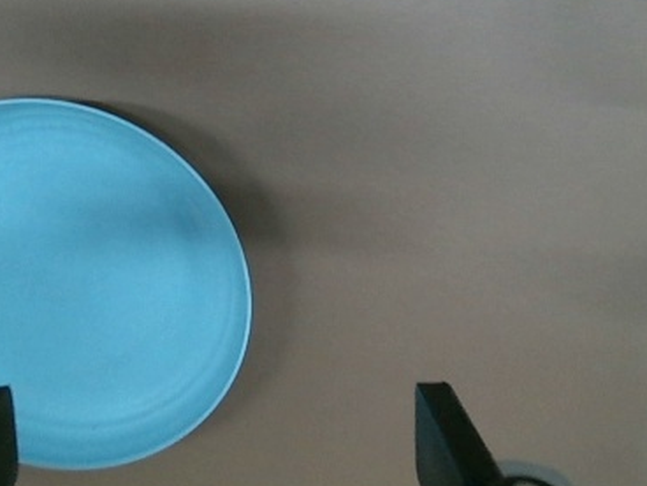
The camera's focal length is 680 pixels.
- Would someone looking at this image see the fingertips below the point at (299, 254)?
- Yes.
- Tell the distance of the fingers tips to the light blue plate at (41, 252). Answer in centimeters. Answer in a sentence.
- I estimate 21.3 centimeters.
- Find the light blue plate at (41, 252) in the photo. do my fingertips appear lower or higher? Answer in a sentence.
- In the photo, the fingertips appear lower than the light blue plate at (41, 252).
